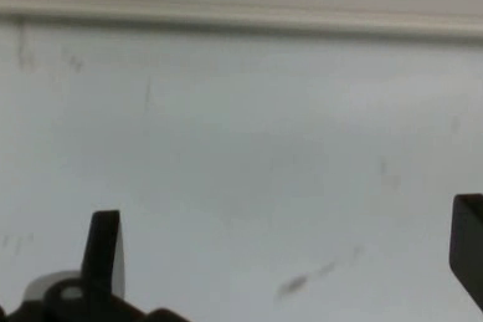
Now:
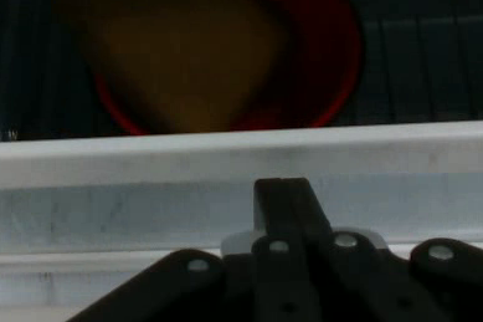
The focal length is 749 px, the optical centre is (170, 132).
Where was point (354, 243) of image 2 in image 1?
on the gripper
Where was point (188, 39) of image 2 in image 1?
out of view
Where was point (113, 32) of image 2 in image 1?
out of view
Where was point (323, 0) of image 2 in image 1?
out of view
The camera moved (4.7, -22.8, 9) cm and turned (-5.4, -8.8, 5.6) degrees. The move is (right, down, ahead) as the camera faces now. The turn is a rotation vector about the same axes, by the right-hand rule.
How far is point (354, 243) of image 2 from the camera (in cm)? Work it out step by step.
In image 1: it moves with the camera, so can't triangulate
Depth by eye ≈ 14.9 cm
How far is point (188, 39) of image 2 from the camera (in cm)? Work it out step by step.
In image 1: out of view, so can't triangulate
Depth by eye ≈ 42.2 cm
